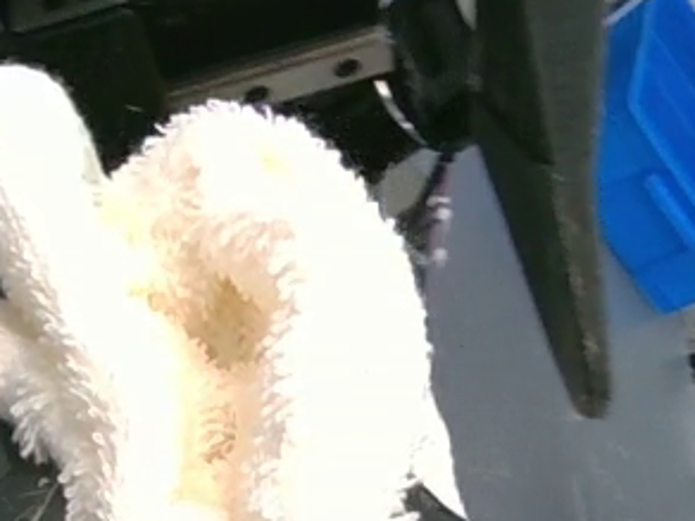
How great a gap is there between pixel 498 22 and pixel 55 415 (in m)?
0.10

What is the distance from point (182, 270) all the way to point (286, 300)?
0.058 ft

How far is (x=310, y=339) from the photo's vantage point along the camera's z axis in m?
0.10

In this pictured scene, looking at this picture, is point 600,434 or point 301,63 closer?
point 301,63

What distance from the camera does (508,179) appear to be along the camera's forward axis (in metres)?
0.19

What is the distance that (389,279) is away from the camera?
0.349 ft

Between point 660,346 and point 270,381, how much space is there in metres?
0.85

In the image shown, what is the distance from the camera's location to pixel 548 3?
16.6 cm

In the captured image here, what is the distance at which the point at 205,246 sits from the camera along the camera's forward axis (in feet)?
0.37

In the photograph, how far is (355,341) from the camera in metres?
0.10

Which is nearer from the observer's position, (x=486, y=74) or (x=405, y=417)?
(x=405, y=417)

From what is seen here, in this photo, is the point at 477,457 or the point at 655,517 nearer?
the point at 477,457

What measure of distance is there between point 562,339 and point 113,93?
95 mm

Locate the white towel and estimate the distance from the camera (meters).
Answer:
(222, 381), 0.110 meters

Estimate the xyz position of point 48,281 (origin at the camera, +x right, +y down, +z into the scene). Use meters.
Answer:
(-0.034, 0.002, 0.114)

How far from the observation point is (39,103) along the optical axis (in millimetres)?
132

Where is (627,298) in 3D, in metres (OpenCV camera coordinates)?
(0.231, 0.033, 0.890)

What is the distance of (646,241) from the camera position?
89.2 cm
